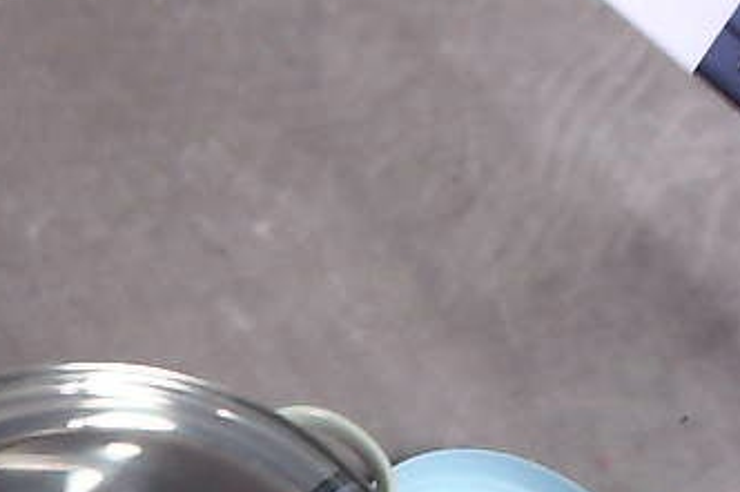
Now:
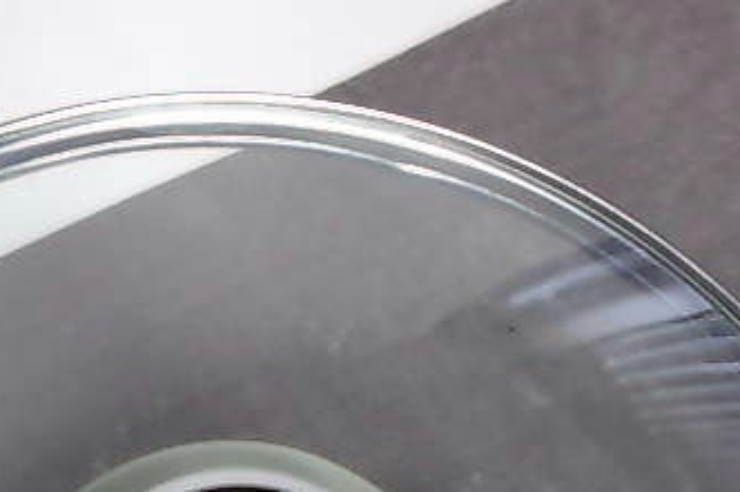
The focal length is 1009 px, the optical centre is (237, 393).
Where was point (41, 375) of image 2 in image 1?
out of view
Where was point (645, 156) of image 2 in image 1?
[355, 132]
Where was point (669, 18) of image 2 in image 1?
[384, 25]
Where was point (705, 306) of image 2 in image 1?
moved
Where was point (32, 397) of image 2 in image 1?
out of view
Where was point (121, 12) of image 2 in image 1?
out of view
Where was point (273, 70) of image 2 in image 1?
out of view
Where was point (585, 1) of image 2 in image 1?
out of view
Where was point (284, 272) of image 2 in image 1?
out of view
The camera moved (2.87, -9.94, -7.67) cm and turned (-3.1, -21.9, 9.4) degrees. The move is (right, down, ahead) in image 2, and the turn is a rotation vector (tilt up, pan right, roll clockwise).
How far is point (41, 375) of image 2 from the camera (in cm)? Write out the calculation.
Same point in image 1: out of view, so can't triangulate
Estimated depth ≈ 73.0 cm
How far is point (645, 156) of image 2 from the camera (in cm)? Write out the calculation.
Same point in image 1: (355, 132)
Lens distortion: small
Corrected for the turn = (355, 132) rotated by (3.1, 21.9, -9.4) degrees = (732, -16)
Disparity in y = -16 − 156 = -172 px
Pixels from centre = -16 − 393 = -409 px
Depth = (focal length × move down − pixels from centre × move ahead) / disparity = (1009 × (-9.94) − (-409) × (-7.67)) / (-172) = (-10029.46 − 3137.03) / (-172) = -13166.49 / (-172) = 76.5 cm
